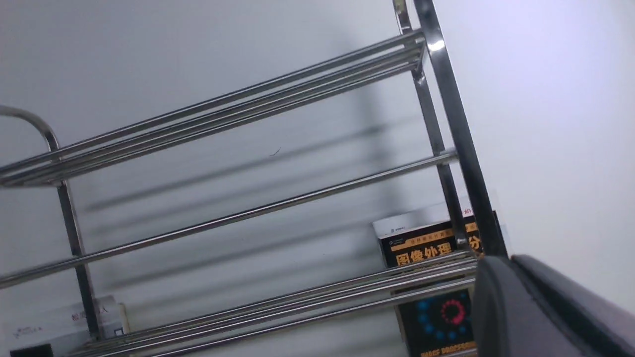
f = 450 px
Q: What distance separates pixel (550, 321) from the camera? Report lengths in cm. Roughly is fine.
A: 9 cm
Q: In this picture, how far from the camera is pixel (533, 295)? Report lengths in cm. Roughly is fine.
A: 10 cm
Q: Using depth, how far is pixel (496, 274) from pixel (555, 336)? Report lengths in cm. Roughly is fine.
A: 2 cm
